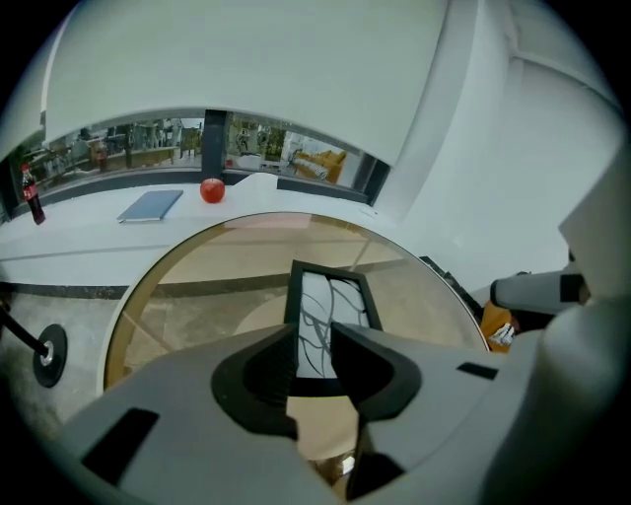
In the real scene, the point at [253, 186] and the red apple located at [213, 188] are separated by 12.5 cm, point to point.
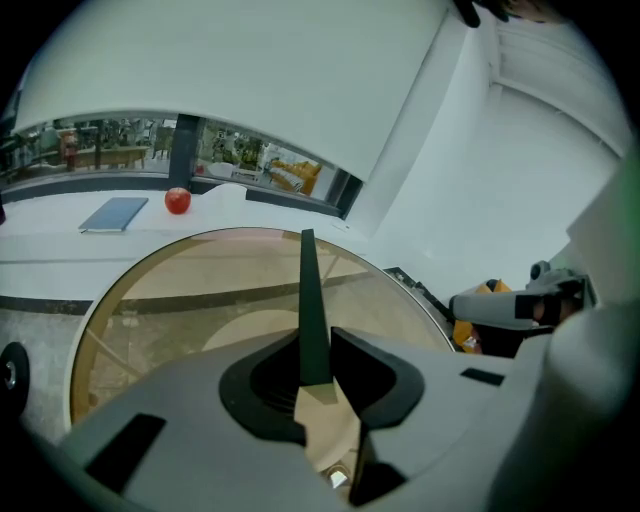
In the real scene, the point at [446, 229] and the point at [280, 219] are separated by 162.1 cm, point to point.
